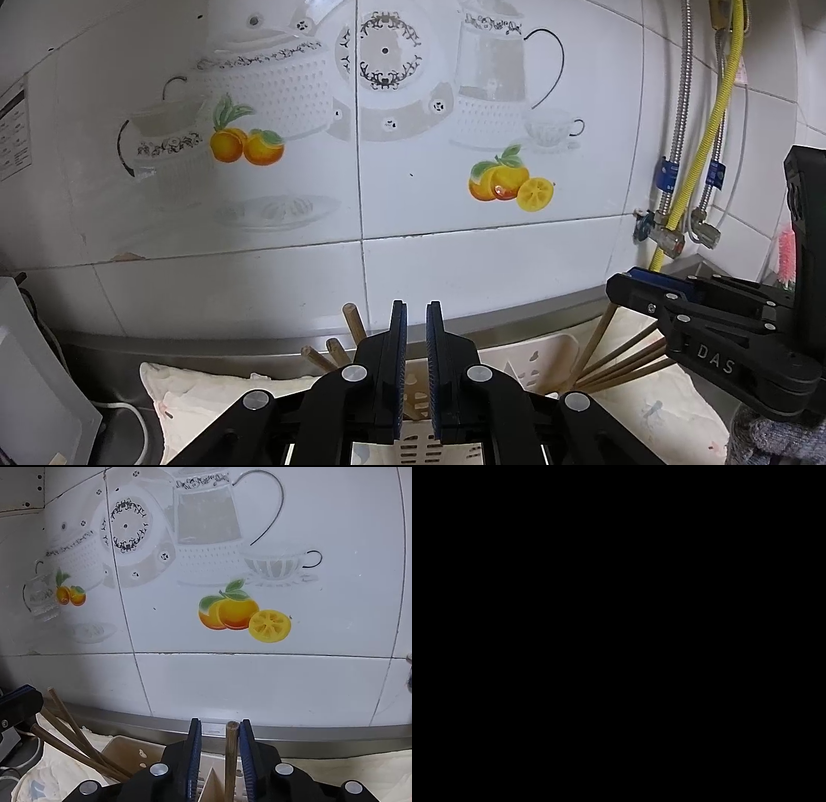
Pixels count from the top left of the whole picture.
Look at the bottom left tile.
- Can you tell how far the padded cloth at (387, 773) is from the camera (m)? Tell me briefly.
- The camera sees the padded cloth at (387, 773) at a depth of 0.216 m.
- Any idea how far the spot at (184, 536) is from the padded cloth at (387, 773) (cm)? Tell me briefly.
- distance from the spot at (184, 536) to the padded cloth at (387, 773) is roughly 42.1 cm
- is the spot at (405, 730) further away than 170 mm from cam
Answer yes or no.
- yes
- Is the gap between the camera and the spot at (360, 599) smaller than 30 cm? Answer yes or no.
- yes
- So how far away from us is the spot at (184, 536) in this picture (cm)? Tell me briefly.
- The distance from the camera to the spot at (184, 536) is 23.1 cm.
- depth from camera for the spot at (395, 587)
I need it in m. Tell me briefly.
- Relative to the camera, the spot at (395, 587) sits at a depth of 0.185 m.
